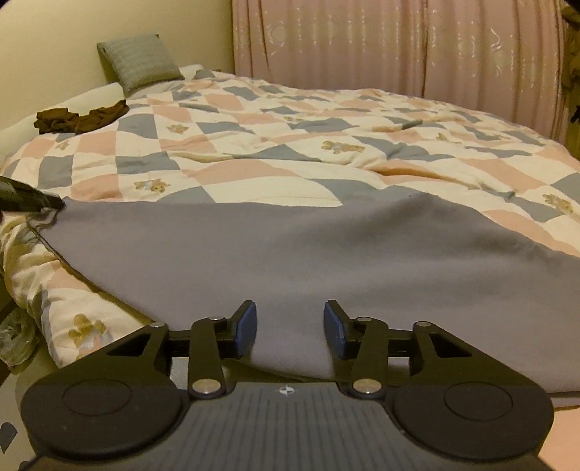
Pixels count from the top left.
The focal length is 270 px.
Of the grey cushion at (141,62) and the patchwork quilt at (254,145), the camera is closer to the patchwork quilt.
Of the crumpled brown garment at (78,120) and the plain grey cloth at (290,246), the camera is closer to the plain grey cloth.
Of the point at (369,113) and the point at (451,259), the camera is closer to the point at (451,259).
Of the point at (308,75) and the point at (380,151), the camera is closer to the point at (380,151).
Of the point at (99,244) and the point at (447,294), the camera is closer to the point at (447,294).
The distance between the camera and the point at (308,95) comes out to 1.06 m.
